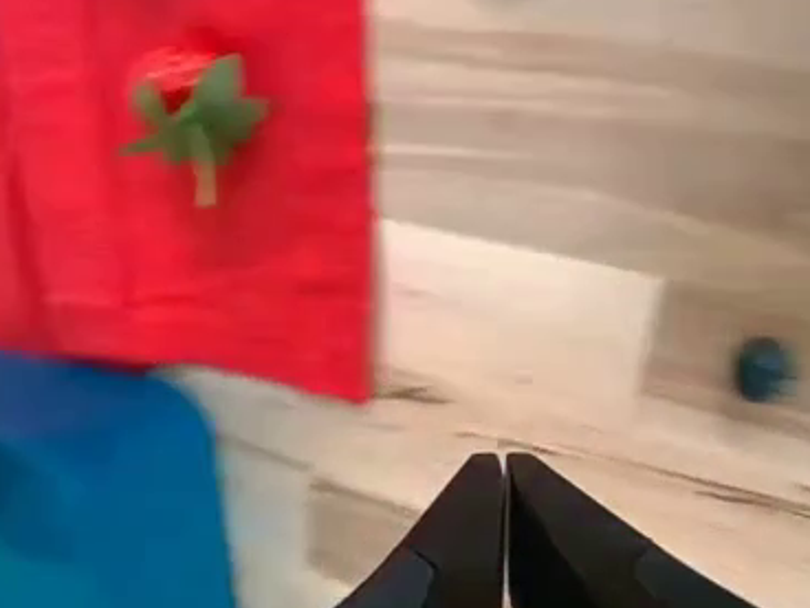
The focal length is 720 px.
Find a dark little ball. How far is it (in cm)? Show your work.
Pixel: (760, 368)
Opposite edges: (763, 335), (763, 402)
Size in pixels = 402 - 335 = 67 px
Physical size ≈ 1.6 cm
Depth = focal length * physical size / size in pixels = 720 * 1.6 / 67 = 17.2 cm
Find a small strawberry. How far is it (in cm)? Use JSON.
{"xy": [192, 106], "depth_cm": 19.6}
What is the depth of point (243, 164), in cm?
22.4
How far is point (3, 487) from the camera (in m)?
0.336
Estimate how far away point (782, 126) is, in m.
0.161
